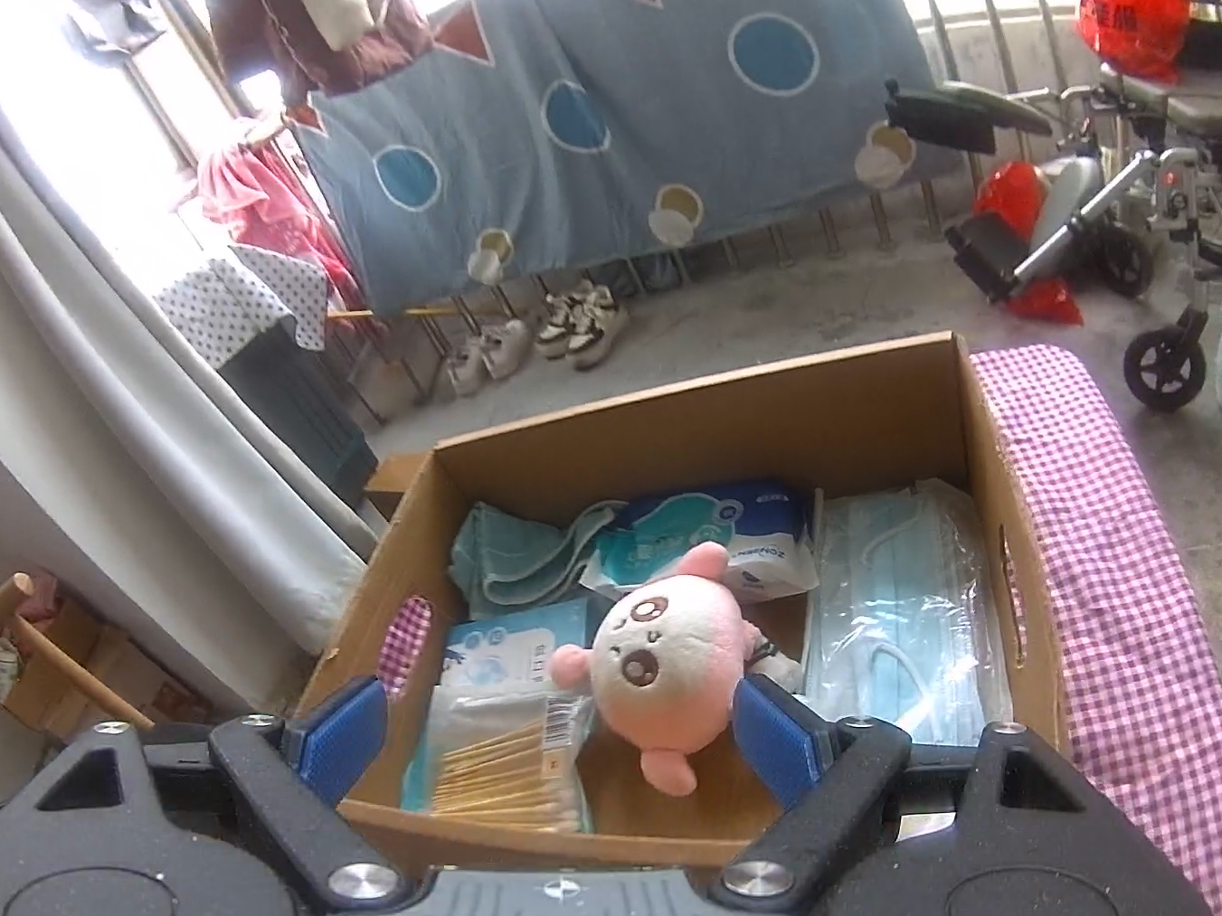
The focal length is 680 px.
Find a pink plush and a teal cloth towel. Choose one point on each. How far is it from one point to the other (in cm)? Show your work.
Pink plush: at (669, 652), depth ≈ 31.6 cm
Teal cloth towel: at (509, 562), depth ≈ 46.9 cm
Gap in the image plane ≈ 9.4 cm
Depth gap = 46.9 - 31.6 = 15.3 cm
Total distance = sqrt(gap in the image plane^2 + depth gap^2) = sqrt(9.4^2 + 15.3^2) = 18.0 cm
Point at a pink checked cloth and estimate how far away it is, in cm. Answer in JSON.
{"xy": [1087, 465], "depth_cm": 34.2}
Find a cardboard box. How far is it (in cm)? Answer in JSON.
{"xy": [881, 415], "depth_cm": 36.1}
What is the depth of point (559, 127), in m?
1.489
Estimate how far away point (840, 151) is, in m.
1.333
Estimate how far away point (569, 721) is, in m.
0.364
